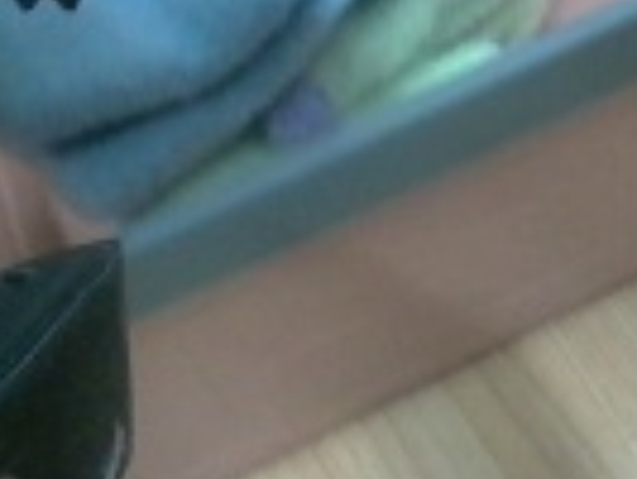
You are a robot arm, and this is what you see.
camera to point (217,11) distance pls
(in mm) A rough figure will do.
Answer:
approximately 194 millimetres
How far away from the viewer does point (64,457) sit (mm)? A rough figure will do.
Answer:
approximately 81 millimetres
Next, the distance between point (217,11) and point (581,390). (in mm) A rough figure will do.
Answer:
approximately 103 millimetres
I'm trying to figure out if point (222,399) or point (553,323) is closer to the camera. Which?
Answer:
point (222,399)
need distance point (170,304) to point (222,399)
(in mm) A rough figure will do.
Answer:
approximately 39 millimetres
Checking: how far is point (581,390) from my camera right now (mm)? A rough figure will do.
Answer:
approximately 209 millimetres
farther from camera: point (50,160) than point (170,304)? (yes/no)
Answer:
yes
